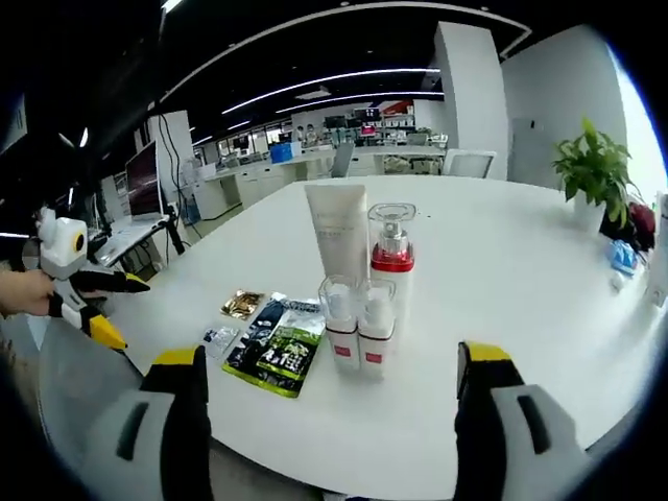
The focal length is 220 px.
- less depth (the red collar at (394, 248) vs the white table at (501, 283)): the red collar
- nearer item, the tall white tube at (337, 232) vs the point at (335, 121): the tall white tube at (337, 232)
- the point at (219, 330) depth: 29.6 centimetres
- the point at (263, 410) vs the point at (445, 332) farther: the point at (445, 332)
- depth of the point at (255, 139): 515.8 centimetres
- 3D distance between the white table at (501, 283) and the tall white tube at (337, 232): 29.8 centimetres
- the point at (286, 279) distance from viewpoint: 39.7 centimetres
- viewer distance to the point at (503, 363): 6.2 centimetres
